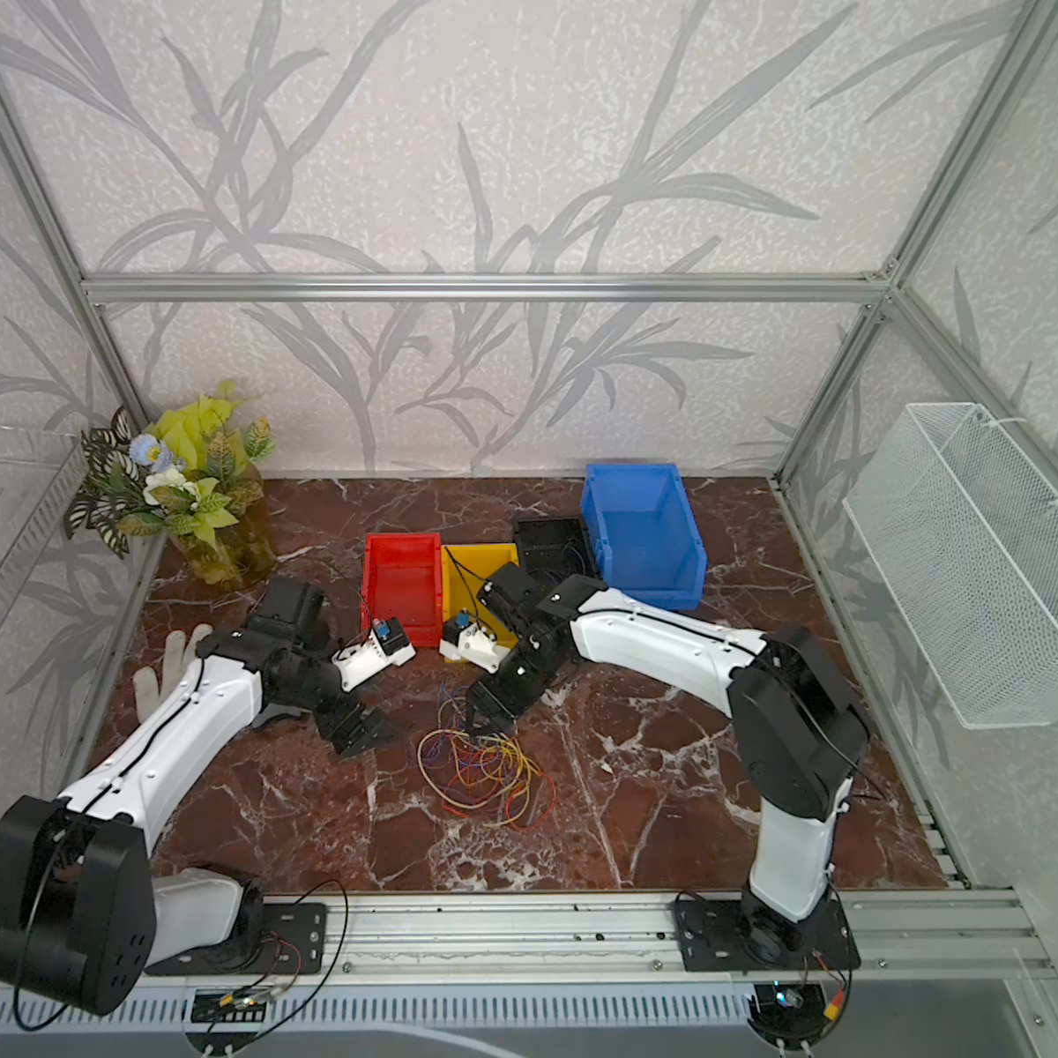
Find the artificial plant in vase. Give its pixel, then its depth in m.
(187, 475), 0.914 m
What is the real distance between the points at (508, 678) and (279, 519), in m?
0.58
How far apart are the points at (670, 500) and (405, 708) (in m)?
0.56
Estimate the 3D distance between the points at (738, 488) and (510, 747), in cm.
69.1
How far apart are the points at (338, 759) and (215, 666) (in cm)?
37.1
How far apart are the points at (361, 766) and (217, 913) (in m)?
0.29
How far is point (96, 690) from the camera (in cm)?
100.8
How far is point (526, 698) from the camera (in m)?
0.78
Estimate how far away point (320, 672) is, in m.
0.72
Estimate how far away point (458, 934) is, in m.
0.77
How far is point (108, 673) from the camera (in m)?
1.02
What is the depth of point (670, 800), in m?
0.86
